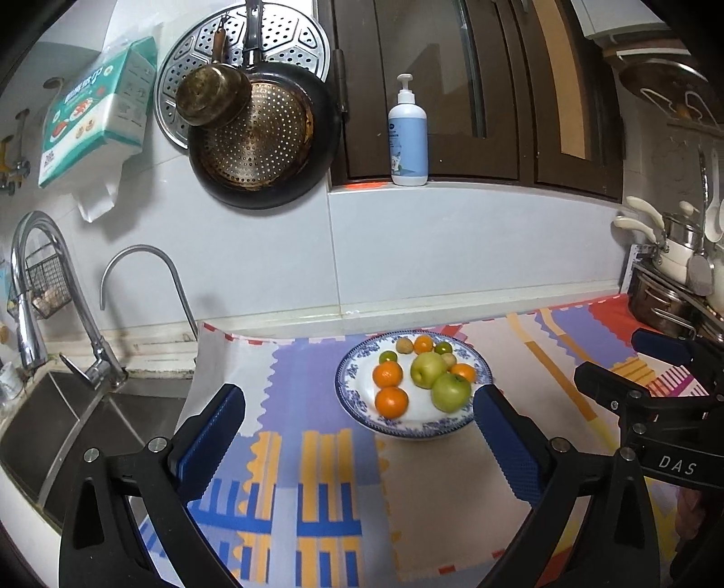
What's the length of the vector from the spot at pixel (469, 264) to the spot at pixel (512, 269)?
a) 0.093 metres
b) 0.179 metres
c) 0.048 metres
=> a) 0.093 metres
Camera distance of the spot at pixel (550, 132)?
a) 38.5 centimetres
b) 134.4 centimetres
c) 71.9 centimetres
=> a) 38.5 centimetres
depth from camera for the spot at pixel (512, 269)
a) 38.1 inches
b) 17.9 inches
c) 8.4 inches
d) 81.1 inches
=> b) 17.9 inches
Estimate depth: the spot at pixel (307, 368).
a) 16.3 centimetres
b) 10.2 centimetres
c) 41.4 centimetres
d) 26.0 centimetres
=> c) 41.4 centimetres
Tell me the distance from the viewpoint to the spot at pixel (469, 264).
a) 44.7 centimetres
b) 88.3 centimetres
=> a) 44.7 centimetres
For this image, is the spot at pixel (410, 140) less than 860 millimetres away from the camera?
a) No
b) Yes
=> b) Yes
